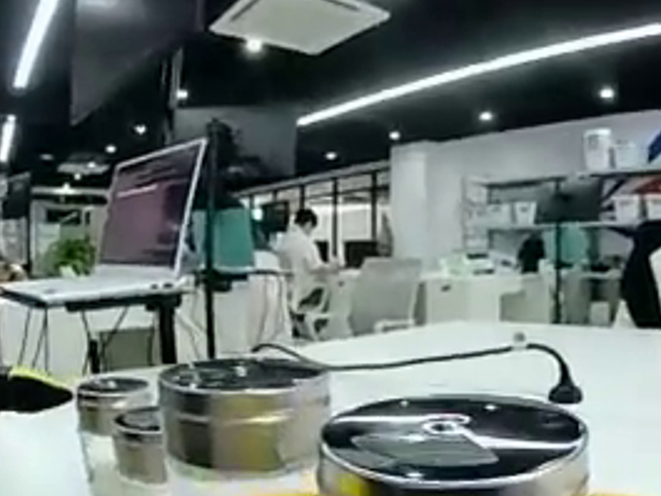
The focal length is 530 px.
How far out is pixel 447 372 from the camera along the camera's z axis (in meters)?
0.69

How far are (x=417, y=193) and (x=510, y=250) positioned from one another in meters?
1.19

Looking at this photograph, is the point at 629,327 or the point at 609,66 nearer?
the point at 629,327

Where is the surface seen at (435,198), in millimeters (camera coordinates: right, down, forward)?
(1169, -566, 5844)

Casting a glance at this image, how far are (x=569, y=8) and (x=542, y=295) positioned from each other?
242.4 centimetres

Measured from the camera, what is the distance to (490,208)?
557.4 cm

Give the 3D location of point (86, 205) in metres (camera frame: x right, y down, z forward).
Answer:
(-3.012, -0.516, 5.938)

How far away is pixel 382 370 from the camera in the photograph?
72.2 centimetres

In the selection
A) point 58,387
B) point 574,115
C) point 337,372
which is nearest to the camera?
point 58,387

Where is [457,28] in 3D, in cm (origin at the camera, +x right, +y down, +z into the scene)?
(99.4, -185.8, 407.3)

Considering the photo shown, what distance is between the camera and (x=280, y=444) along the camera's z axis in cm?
13.5

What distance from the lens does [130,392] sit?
0.856ft

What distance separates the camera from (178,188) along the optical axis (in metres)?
0.88

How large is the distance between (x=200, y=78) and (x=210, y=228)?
3443 mm

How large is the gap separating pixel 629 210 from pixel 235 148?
408.2 cm

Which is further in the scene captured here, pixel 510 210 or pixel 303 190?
pixel 303 190

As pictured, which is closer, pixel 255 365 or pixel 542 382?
pixel 255 365

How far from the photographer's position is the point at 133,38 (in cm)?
85.9

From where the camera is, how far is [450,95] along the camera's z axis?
5514 mm

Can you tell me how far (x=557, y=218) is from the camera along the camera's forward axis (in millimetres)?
3584

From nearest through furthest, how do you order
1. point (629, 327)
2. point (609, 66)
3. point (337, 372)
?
point (337, 372), point (629, 327), point (609, 66)

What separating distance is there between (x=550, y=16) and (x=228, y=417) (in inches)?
173.52

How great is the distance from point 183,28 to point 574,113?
534.7 cm
